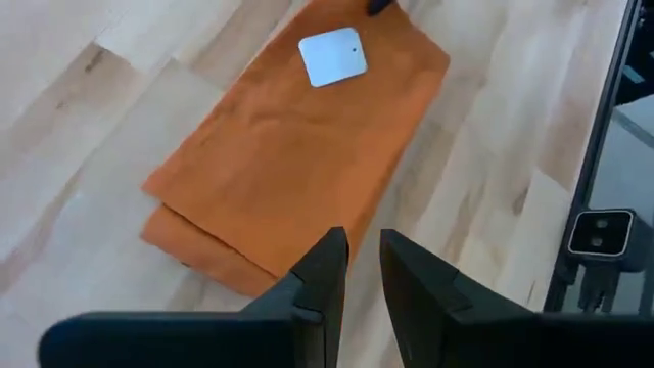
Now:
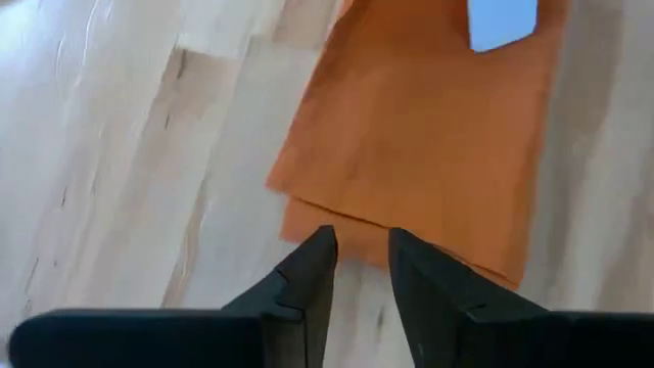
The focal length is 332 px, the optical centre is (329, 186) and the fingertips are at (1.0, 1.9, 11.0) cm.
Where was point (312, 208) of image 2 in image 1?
[177, 217]
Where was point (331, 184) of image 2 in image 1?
[200, 201]
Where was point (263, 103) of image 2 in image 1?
[162, 118]
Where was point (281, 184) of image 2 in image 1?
[156, 190]
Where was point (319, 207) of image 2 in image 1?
[184, 218]
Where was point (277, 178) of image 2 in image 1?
[154, 183]
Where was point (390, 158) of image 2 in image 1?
[257, 195]
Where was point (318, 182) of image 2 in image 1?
[190, 196]
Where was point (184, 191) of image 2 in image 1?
[54, 175]
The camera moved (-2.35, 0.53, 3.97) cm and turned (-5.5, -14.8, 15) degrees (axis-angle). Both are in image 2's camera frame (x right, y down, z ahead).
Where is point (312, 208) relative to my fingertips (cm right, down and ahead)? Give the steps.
In image 1: (177, 217)
Lens distortion: small
Corrected for the turn = (177, 217) rotated by (5.5, 14.8, -15) degrees = (279, 209)
Parallax in x = 279 - 312 = -33 px
Pixels from centre = 279 - 329 = -50 px
Depth = (focal length × move right - pixels from centre × move ahead) / parallax = (332 × (-2.35) - (-50) × 3.97) / (-33) = (-780.2 - (-198.5)) / (-33) = -581.7 / (-33) = 17.6 cm
Right of the camera = (x - centre x) × depth / focal length = (312 - 329) × 17.6 / 332 = -0.9 cm
Down from the camera = (y - centre y) × depth / focal length = (208 - 186) × 17.6 / 332 = 1.2 cm
Offset = (right, down, depth) - fingertips = (-0.9, 1.2, 17.6) - (1.0, 1.9, 11.0) = (-1.9, -0.7, 6.6) cm
Between the fingers? no
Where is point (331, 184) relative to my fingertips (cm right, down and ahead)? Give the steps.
In image 1: (200, 201)
Lens distortion: small
Corrected for the turn = (200, 201) rotated by (5.5, 14.8, -15) degrees = (295, 189)
Parallax in x = 295 - 331 = -36 px
Pixels from centre = 295 - 329 = -34 px
Depth = (focal length × move right - pixels from centre × move ahead) / parallax = (332 × (-2.35) - (-34) × 3.97) / (-36) = (-780.2 - (-134.98)) / (-36) = -645.22 / (-36) = 17.9 cm
Right of the camera = (x - centre x) × depth / focal length = (331 - 329) × 17.9 / 332 = 0.1 cm
Down from the camera = (y - centre y) × depth / focal length = (184 - 186) × 17.9 / 332 = -0.1 cm
Offset = (right, down, depth) - fingertips = (0.1, -0.1, 17.9) - (1.0, 1.9, 11.0) = (-0.9, -2.0, 6.9) cm
Between the fingers? no
